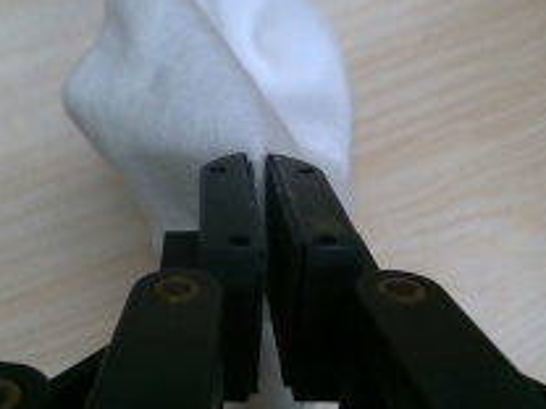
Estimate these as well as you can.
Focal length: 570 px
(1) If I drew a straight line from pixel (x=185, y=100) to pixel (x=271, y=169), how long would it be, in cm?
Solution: 2.6
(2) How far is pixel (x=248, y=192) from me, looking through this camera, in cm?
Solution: 10.0
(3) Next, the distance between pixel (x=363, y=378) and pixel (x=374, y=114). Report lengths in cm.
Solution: 11.6
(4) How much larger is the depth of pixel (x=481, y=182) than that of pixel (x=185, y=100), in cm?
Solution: 6.4
